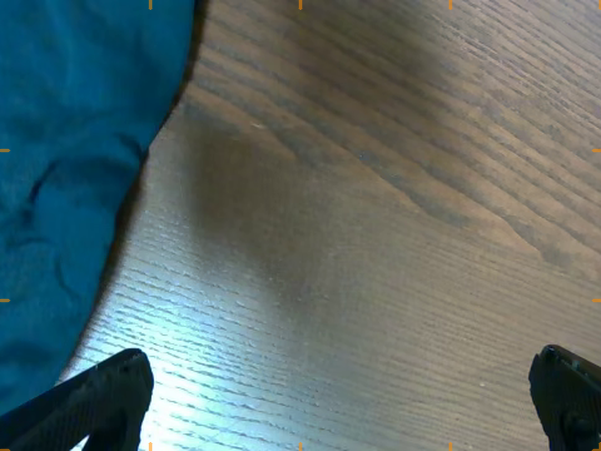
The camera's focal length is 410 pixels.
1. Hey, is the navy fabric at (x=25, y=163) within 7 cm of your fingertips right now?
no
